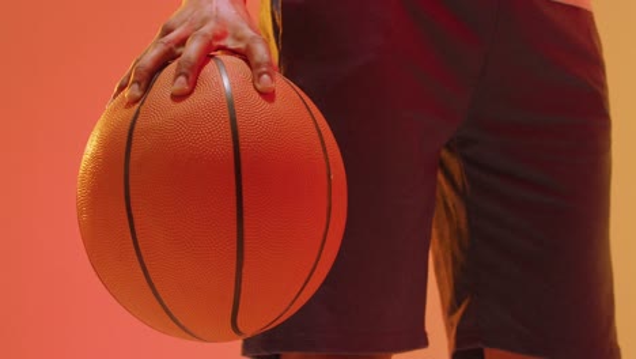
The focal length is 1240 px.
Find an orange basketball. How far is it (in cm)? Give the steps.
Pixel: (211, 203)
Edges: (129, 309), (301, 91)
Span in pixels = sqrt((301 - 129)^2 + (309 - 91)^2) = 278 px
True span: about 23.5 cm
Depth = focal length * true span / span in pixels = 1240 * 23.5 / 278 = 104.8 cm
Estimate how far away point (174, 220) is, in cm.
102.8
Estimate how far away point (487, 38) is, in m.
1.229
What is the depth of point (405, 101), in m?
1.188
